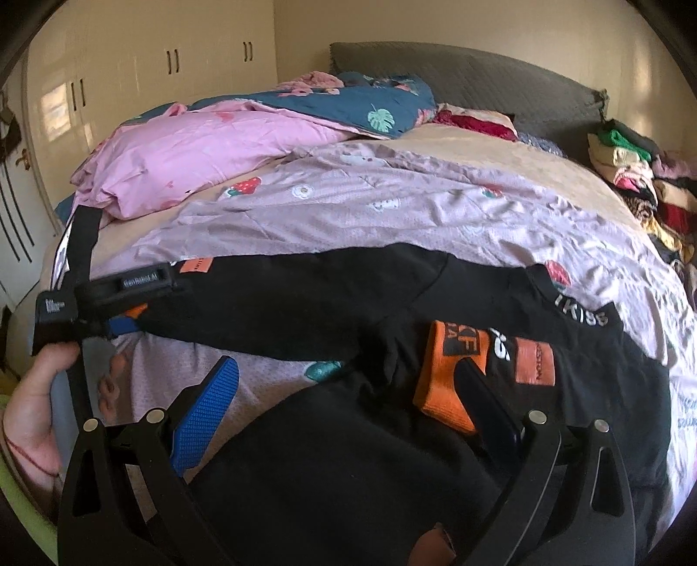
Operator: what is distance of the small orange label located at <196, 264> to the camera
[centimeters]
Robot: 30.2
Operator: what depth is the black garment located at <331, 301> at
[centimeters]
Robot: 23.7
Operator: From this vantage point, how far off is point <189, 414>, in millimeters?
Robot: 67
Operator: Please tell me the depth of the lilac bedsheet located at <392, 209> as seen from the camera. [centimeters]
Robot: 39.0
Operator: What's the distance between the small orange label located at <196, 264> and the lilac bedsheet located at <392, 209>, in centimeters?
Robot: 28.9
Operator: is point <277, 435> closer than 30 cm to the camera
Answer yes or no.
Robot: yes
